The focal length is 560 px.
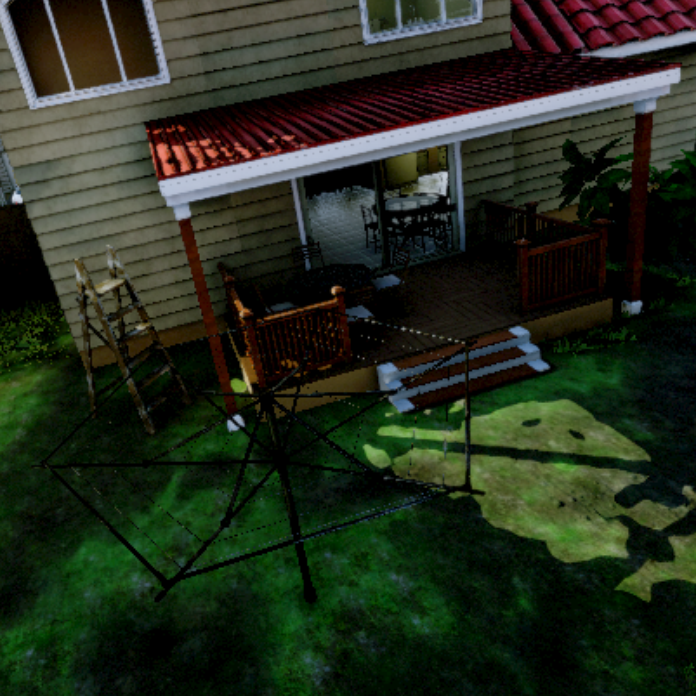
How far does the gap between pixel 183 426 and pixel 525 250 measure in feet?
16.2

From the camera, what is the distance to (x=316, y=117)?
6.68m

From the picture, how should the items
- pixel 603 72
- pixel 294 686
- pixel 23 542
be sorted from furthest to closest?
pixel 603 72, pixel 23 542, pixel 294 686

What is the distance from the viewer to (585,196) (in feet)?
26.4

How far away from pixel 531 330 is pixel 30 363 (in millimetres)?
8253

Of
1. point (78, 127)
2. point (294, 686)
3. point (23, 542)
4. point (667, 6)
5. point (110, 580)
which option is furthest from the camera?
point (667, 6)

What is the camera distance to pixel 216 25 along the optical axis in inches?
296

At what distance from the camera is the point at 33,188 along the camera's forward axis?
296 inches

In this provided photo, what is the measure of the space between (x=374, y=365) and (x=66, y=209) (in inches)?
201

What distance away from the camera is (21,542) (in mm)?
5463

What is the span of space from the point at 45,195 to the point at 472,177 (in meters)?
7.01

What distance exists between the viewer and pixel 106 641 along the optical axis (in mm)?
4399

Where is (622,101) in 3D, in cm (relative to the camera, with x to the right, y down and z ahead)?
(312, -286, 669)

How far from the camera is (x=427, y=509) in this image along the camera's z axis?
17.6ft

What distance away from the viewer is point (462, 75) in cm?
770

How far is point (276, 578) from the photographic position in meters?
4.80

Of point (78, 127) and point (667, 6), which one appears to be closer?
point (78, 127)

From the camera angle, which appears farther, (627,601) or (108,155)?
(108,155)

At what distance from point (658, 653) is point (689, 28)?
453 inches

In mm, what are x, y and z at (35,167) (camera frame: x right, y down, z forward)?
(-4540, -2619, 7421)

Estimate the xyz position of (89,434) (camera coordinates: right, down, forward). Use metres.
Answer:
(-3.46, 1.16, 7.11)

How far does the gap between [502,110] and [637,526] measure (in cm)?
424

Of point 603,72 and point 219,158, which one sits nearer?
point 219,158
